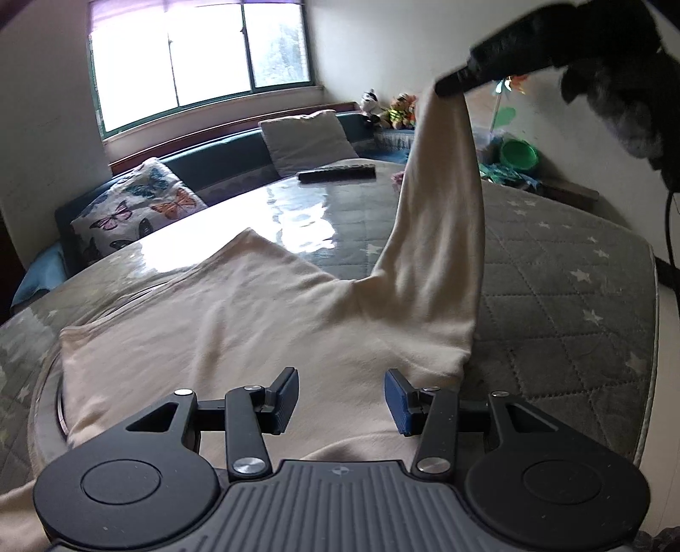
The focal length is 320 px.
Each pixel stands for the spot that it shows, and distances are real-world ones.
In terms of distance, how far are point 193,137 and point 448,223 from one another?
225.9 centimetres

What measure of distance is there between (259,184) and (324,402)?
191.6cm

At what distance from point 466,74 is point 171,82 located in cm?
274.0

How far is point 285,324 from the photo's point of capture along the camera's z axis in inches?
9.84

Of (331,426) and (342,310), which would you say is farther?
(342,310)

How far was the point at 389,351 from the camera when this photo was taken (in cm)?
20.7

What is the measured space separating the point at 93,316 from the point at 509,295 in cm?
45.9

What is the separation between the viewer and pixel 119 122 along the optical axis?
1.715m

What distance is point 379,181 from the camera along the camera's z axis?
562 mm

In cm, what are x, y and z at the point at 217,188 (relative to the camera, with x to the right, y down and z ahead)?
(-74.0, -65.7, 170.4)

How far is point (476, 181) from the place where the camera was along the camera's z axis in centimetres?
20.2

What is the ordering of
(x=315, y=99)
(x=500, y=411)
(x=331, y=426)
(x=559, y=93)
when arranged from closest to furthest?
(x=500, y=411)
(x=331, y=426)
(x=559, y=93)
(x=315, y=99)

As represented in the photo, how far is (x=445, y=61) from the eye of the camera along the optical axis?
160.7cm

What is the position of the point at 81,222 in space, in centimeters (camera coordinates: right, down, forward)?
(-124.8, -36.8, 110.1)

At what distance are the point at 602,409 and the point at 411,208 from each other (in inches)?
8.25

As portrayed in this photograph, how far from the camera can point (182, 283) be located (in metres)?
0.331

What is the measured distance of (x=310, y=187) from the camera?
57.7cm

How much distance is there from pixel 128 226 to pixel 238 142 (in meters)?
0.886

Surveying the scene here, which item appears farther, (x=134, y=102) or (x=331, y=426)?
(x=134, y=102)

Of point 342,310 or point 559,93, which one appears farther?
point 559,93

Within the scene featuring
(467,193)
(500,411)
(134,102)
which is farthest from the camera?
(134,102)

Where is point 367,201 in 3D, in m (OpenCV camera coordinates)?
(0.039, -0.150, 0.474)

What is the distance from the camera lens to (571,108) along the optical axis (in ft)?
3.836
